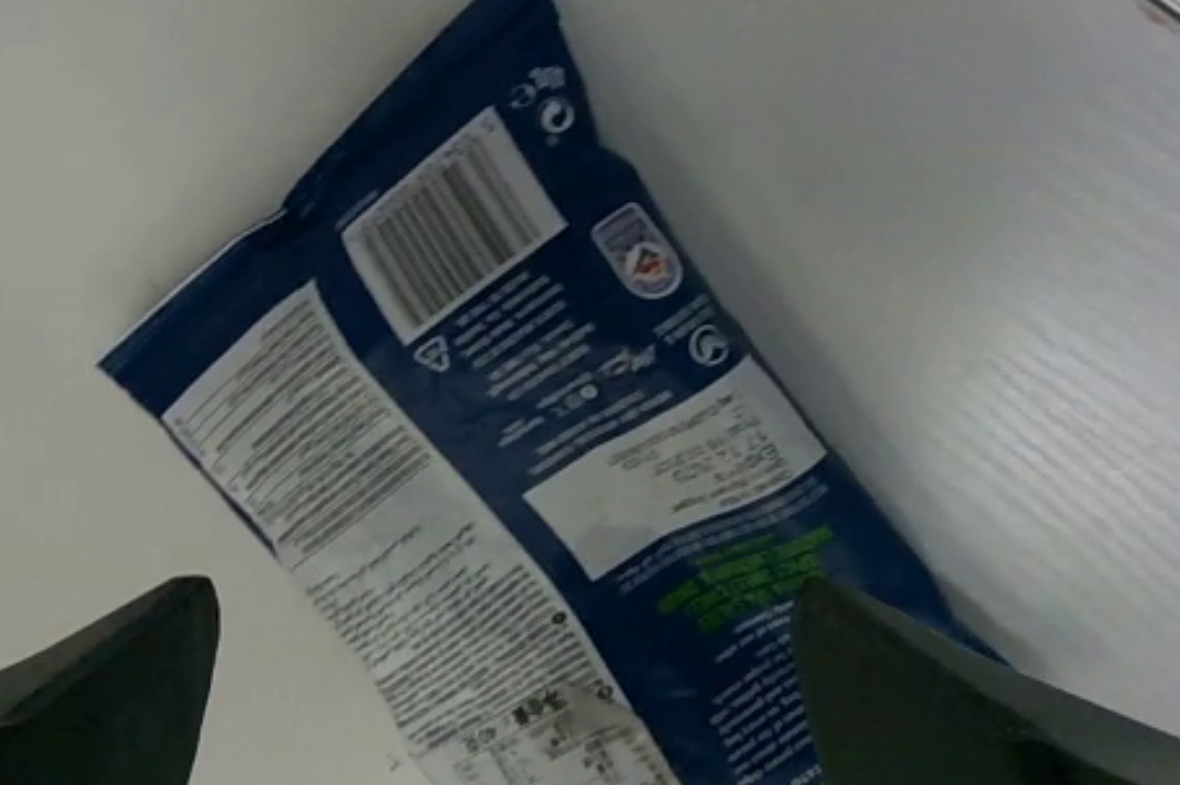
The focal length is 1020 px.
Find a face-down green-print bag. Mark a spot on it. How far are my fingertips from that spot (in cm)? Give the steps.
Where the fingertips would meet: pixel (499, 604), depth ≈ 14.9 cm
Face-down green-print bag: pixel (528, 484), depth ≈ 21.7 cm
Forward = object depth - fingertip depth = 21.7 - 14.9 = 6.8 cm
Right of the fingertips ≈ 0.5 cm
Down from the fingertips ≈ -1.6 cm
Total distance = sqrt(forward^2 + right^2 + down^2) = sqrt(6.8^2 + 0.5^2 + (-1.6)^2) = 7.0 cm
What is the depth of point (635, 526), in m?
0.215
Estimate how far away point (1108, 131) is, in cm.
18.6
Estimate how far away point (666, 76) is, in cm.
20.5
